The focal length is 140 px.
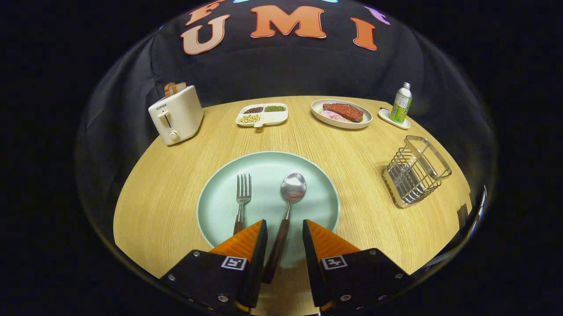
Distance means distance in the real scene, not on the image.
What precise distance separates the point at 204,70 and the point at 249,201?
76.4cm

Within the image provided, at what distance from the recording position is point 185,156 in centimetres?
30.7

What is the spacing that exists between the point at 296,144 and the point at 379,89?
0.745 metres

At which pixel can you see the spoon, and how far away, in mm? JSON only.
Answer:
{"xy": [288, 206], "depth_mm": 198}

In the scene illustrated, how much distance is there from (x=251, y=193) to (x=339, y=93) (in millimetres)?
719

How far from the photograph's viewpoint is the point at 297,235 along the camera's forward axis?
0.546ft

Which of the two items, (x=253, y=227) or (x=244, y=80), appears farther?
(x=244, y=80)

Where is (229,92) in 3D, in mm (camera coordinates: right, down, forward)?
(-288, -421, 617)

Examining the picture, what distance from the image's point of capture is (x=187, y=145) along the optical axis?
1.121 feet

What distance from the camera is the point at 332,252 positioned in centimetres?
7.9

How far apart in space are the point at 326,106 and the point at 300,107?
0.335 ft

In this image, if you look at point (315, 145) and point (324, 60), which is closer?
point (315, 145)

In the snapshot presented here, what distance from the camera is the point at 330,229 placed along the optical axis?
6.12 inches

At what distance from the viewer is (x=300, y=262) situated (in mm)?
139

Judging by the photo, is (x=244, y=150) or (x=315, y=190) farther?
(x=244, y=150)

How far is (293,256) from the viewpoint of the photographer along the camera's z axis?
0.140 metres

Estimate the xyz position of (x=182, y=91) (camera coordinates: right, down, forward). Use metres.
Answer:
(-0.299, -0.243, 0.282)

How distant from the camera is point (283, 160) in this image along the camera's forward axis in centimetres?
25.6
